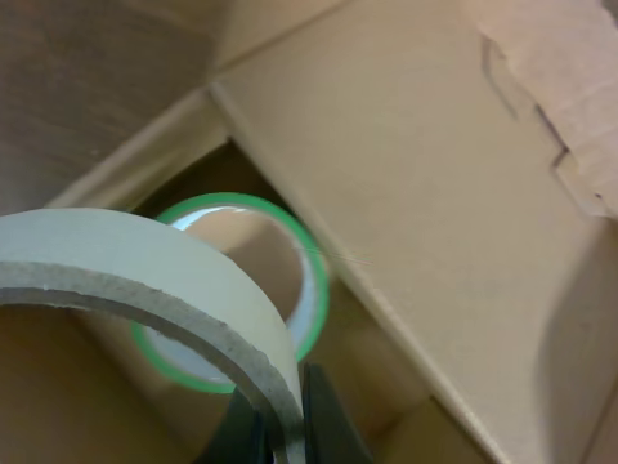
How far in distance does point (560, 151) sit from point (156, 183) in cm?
23.1

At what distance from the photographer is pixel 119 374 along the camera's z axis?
0.225m

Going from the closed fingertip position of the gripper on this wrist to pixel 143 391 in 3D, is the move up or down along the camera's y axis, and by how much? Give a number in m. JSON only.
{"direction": "down", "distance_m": 0.055}

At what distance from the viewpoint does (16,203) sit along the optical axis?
0.218 meters

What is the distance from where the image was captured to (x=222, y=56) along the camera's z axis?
22.4 cm

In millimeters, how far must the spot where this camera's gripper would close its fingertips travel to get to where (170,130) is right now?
172

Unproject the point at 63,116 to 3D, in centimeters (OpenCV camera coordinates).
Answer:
(-13.3, -6.2, 21.7)

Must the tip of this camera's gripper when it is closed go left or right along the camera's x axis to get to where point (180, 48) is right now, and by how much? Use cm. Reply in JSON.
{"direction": "left", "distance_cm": 6.4}

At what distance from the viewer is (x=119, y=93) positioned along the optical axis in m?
0.219

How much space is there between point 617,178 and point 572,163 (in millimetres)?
24

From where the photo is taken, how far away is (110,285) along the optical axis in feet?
0.206

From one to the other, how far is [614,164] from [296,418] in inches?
9.83

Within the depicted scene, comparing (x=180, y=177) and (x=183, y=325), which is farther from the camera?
(x=180, y=177)

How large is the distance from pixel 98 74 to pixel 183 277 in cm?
19.7

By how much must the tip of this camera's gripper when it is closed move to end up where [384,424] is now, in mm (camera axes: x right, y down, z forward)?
(49, 78, 151)

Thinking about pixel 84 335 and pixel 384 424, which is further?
pixel 384 424

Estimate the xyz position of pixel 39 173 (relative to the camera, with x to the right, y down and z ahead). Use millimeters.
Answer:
(-147, -32, 218)

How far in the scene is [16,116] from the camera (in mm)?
215

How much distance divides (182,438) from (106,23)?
0.234 m

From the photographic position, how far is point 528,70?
0.778ft

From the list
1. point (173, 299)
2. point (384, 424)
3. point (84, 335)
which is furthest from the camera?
point (384, 424)

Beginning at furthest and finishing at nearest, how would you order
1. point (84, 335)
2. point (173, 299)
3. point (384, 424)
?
point (384, 424) → point (84, 335) → point (173, 299)

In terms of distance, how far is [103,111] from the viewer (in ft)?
0.720

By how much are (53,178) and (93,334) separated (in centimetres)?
8.8

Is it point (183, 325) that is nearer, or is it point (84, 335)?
point (183, 325)

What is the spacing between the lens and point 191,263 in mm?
76

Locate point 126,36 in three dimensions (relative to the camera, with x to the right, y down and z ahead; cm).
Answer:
(-9.8, -10.5, 21.8)
